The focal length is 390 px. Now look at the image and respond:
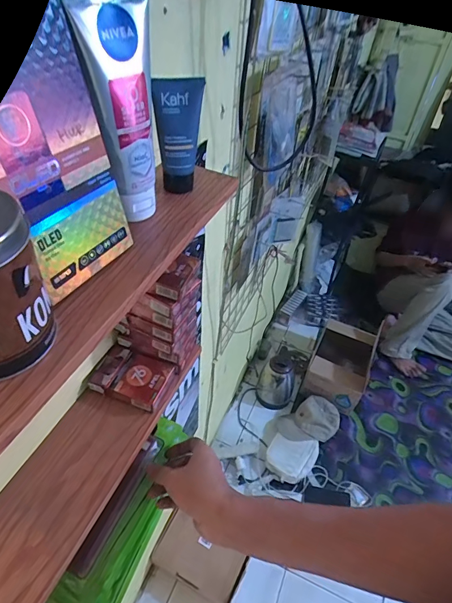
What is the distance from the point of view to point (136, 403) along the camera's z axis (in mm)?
465

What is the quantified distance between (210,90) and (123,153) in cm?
26.1

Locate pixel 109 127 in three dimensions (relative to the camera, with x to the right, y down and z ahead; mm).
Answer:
(-96, -143, 319)

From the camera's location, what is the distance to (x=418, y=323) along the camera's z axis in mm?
1834

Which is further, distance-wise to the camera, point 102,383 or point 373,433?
point 373,433

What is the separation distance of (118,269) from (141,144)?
0.361 ft

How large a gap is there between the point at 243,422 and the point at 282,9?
1337 mm

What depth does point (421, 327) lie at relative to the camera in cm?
185.7

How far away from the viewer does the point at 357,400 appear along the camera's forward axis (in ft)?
5.182

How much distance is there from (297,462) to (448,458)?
25.15 inches

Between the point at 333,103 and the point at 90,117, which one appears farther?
the point at 333,103

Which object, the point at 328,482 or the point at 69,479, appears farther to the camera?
the point at 328,482

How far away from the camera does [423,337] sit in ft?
6.146

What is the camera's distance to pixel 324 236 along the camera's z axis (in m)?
1.924

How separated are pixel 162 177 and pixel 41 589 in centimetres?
41.1

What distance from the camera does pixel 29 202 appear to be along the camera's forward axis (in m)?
0.254

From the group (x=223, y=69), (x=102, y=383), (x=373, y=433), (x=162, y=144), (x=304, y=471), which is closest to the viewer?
(x=162, y=144)

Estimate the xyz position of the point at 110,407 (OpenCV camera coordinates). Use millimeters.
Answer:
(-139, 128, 467)

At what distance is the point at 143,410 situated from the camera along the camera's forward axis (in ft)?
1.539

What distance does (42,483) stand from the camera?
0.404 meters

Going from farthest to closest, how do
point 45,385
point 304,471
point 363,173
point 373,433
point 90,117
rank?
point 363,173 > point 373,433 > point 304,471 > point 90,117 > point 45,385

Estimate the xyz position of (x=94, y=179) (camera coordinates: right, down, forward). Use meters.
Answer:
(-0.101, -0.094, 0.298)

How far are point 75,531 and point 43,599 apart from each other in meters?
0.055
